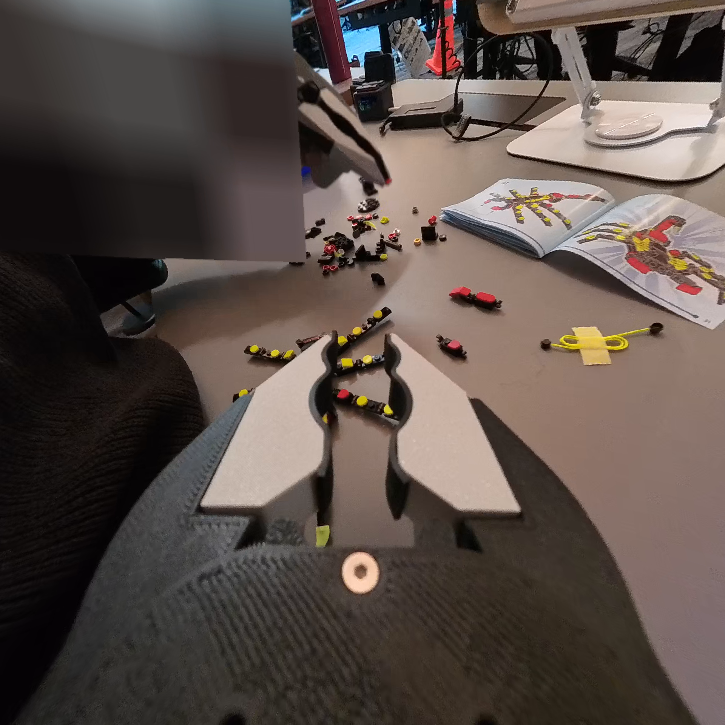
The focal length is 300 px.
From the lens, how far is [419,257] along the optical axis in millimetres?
327

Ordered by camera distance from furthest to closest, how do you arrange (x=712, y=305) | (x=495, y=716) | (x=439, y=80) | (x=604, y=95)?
(x=439, y=80) > (x=604, y=95) > (x=712, y=305) > (x=495, y=716)

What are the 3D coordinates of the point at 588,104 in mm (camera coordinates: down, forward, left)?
(-335, 395, -293)

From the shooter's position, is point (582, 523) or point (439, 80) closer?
point (582, 523)

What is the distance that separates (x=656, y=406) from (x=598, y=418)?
0.033 m

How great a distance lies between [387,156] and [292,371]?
554 millimetres

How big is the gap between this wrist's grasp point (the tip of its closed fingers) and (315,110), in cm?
25.5

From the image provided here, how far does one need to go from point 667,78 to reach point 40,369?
232.6 cm

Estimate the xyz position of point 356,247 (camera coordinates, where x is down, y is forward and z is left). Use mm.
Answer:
(-141, 373, 8)

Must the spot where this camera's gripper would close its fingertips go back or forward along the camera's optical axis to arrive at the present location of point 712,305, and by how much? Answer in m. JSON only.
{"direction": "forward", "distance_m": 0.056}

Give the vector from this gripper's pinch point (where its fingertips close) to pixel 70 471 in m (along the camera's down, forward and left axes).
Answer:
(0.074, 0.013, 0.160)

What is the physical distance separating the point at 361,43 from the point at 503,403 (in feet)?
14.493

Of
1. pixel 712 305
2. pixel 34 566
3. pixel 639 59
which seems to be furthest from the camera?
pixel 639 59

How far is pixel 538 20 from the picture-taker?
0.298 m

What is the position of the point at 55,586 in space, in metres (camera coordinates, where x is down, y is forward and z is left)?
(0.107, 0.145, 0.146)

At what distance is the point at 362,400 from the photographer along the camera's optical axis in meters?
0.222

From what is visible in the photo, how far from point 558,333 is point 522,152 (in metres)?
0.315

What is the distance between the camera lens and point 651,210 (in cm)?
25.4

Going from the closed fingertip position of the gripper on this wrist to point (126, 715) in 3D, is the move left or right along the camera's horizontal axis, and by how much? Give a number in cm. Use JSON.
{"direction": "left", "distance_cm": 2.9}

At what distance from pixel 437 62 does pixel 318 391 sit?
12.127 ft

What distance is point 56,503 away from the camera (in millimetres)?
156

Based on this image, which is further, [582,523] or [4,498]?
[4,498]

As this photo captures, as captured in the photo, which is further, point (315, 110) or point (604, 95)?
point (604, 95)

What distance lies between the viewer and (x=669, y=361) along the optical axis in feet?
0.638

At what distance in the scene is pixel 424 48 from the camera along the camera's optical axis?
2.697 metres

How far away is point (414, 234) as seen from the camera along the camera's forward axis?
1.176 feet

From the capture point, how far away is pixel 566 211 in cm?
28.9
